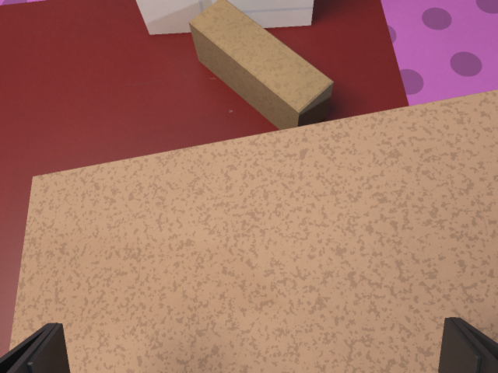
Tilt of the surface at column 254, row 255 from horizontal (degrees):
11 degrees
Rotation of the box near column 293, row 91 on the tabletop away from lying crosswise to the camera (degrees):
46 degrees
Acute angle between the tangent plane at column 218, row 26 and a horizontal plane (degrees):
0 degrees
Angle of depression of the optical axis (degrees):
68 degrees
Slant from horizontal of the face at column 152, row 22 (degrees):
90 degrees
